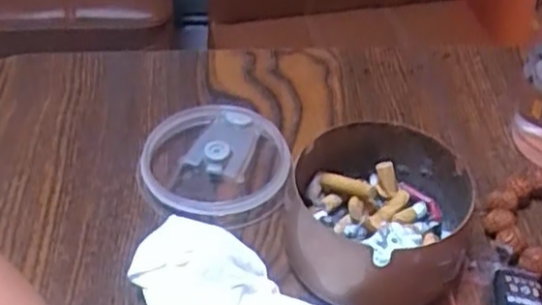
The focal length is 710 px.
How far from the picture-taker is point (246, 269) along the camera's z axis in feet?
1.094

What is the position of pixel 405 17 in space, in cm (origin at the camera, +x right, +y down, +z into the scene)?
(20.4, -20.5, 108.9)

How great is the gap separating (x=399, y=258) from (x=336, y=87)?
0.572 ft

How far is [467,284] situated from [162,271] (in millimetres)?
148

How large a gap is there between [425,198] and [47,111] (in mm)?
233

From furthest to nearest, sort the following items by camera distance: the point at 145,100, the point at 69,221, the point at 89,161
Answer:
the point at 145,100 > the point at 89,161 > the point at 69,221

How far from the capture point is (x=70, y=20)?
1.100 meters

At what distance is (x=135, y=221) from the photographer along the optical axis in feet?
1.217

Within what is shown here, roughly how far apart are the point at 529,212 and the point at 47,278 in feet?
0.829

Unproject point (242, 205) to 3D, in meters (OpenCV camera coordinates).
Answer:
(-0.015, 0.027, 0.368)

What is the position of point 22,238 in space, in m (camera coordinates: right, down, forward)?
(-0.127, 0.044, 0.362)

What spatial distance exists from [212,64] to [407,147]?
154mm

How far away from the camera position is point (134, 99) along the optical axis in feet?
1.478

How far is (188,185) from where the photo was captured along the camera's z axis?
1.278 ft

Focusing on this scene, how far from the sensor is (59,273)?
0.348 m

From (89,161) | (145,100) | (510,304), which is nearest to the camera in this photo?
(510,304)

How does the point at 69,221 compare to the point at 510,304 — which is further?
the point at 69,221

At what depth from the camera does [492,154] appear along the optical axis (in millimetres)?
420

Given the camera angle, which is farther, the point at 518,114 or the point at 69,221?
the point at 518,114

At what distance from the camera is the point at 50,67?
1.532 feet

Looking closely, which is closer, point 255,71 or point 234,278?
point 234,278

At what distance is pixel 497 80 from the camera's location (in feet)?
1.536

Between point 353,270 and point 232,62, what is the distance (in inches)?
7.95
